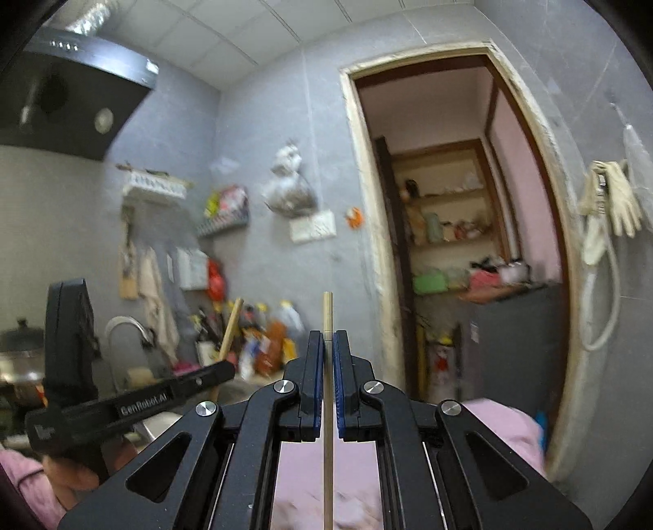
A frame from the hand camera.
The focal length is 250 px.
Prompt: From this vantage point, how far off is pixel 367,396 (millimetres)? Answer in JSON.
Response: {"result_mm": 74}

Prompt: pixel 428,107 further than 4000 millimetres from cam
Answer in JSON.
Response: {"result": false}

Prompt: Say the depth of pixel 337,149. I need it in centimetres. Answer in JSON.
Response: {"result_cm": 85.8}

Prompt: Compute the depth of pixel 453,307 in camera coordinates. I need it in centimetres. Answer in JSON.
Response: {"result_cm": 183.4}

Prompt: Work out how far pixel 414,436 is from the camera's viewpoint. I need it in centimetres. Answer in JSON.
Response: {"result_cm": 5.5}

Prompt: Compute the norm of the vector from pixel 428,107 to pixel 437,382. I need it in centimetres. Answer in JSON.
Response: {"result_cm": 210.1}

